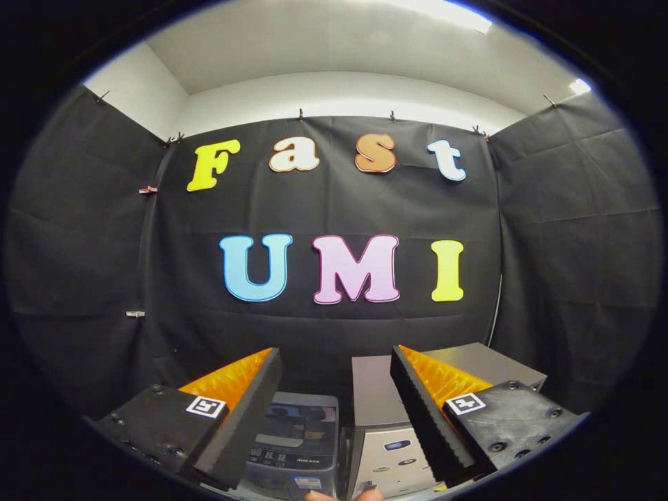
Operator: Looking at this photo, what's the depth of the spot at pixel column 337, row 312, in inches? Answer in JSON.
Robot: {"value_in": 34.8}
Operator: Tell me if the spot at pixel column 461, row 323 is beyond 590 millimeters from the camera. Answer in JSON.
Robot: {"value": true}
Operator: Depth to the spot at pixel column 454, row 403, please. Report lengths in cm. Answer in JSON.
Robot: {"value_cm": 5.9}
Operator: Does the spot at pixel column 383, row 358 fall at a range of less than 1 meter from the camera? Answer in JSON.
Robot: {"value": true}
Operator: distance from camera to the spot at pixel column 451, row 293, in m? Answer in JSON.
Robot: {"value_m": 0.894}
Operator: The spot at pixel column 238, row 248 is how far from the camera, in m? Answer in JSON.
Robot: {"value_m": 0.922}
